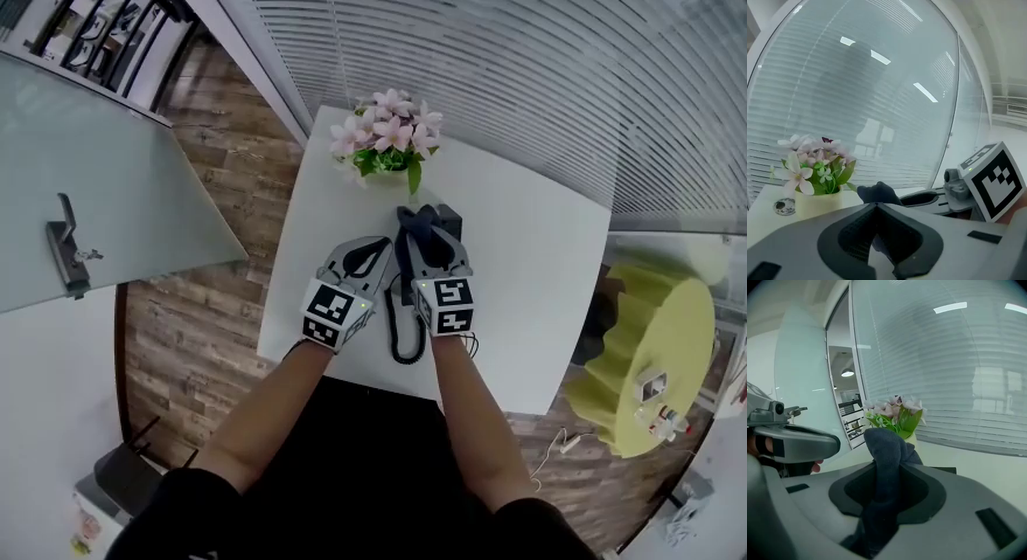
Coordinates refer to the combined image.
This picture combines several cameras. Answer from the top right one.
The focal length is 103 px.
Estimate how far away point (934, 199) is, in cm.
12.3
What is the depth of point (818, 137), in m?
0.313
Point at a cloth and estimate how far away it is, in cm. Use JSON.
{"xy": [880, 192], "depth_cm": 13.5}
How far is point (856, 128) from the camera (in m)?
0.370
